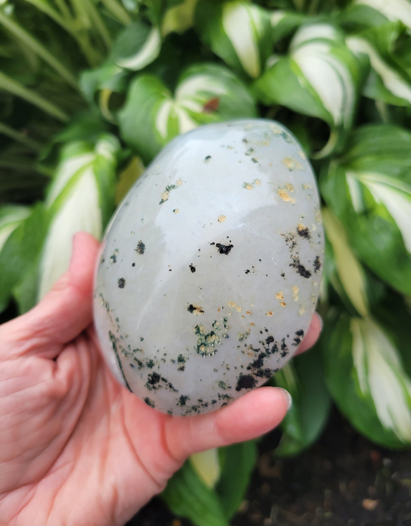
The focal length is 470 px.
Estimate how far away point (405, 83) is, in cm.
29.4
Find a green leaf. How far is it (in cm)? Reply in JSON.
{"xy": [77, 203], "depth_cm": 27.7}
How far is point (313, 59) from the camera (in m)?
0.27
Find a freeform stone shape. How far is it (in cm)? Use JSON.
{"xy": [212, 266], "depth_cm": 19.5}
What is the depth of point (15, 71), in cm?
38.1
